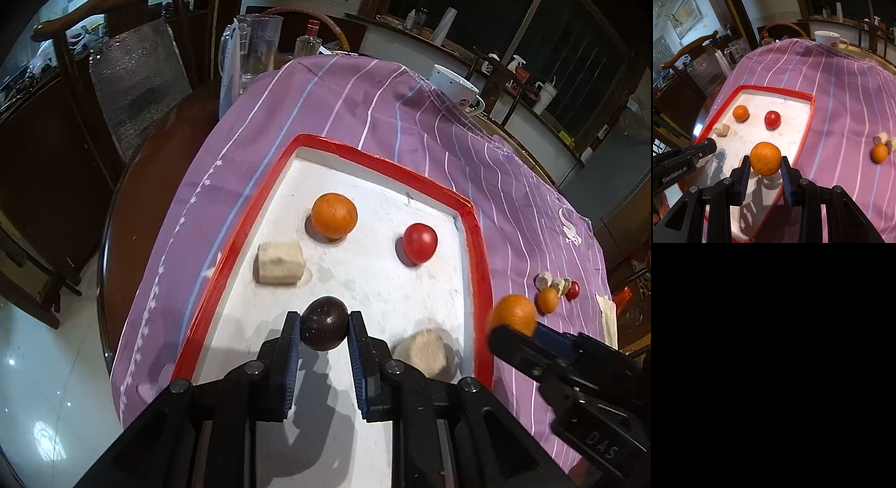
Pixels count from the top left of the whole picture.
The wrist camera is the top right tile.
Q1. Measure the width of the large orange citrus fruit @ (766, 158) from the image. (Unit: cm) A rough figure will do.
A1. 3 cm

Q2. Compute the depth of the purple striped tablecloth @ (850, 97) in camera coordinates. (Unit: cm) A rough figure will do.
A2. 21 cm

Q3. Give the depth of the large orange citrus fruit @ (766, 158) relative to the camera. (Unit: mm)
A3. 104 mm

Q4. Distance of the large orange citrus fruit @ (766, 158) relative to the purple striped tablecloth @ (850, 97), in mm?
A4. 253 mm

